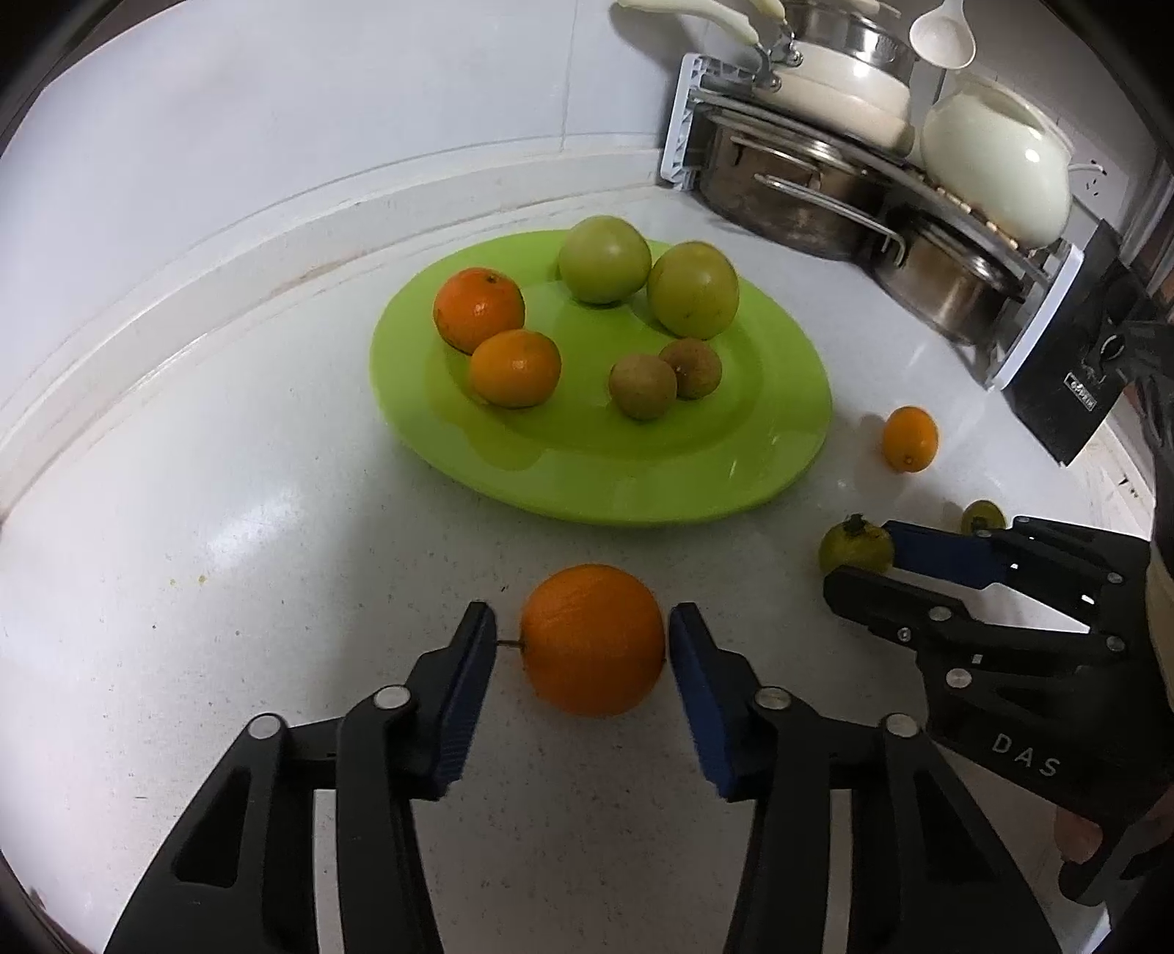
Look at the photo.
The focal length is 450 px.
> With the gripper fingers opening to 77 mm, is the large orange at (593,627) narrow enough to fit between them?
Yes
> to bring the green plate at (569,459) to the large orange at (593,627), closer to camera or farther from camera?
Closer
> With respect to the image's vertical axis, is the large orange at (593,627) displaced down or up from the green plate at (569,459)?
Down
